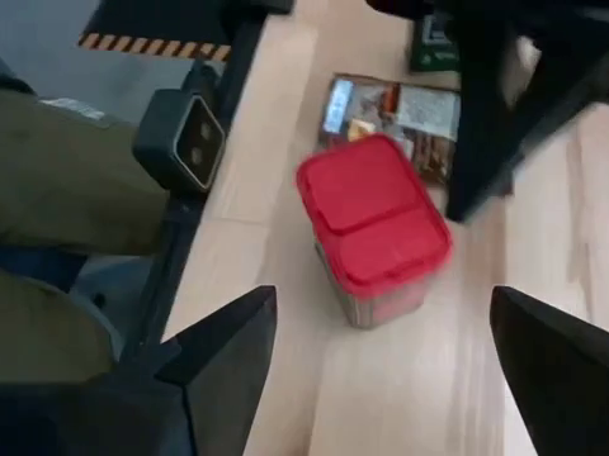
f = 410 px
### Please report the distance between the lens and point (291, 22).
Approximately 320mm

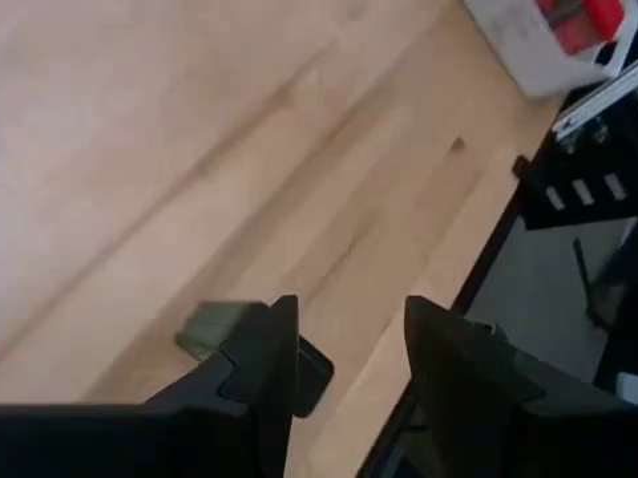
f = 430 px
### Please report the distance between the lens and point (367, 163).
Approximately 343mm

